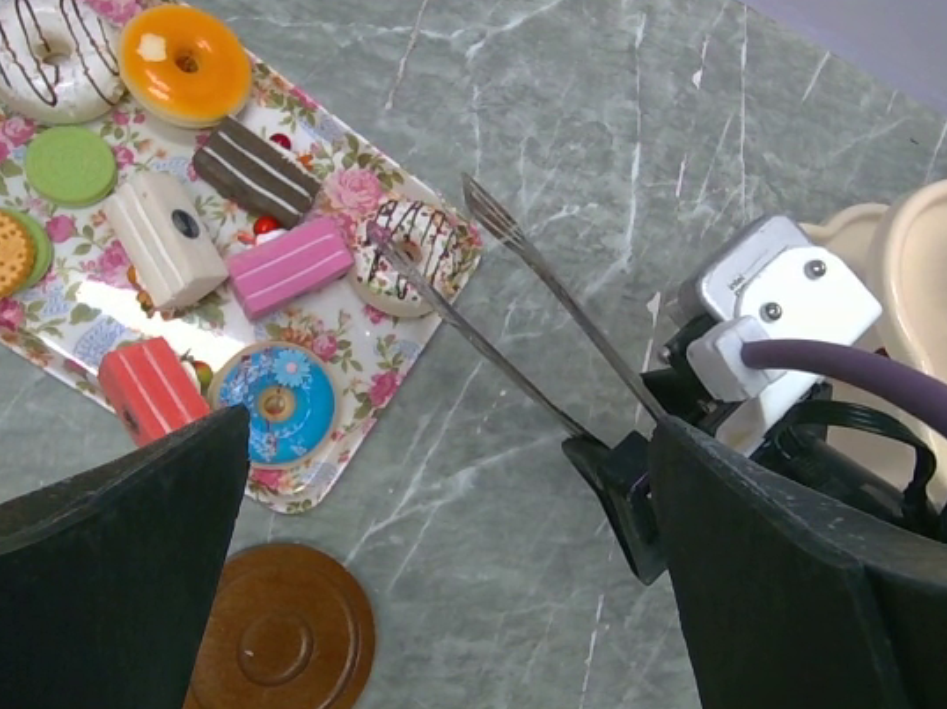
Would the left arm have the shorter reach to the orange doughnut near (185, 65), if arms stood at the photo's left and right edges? yes
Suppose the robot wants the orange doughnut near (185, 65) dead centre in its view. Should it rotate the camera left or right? left
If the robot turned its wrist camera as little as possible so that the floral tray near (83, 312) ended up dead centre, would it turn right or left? left
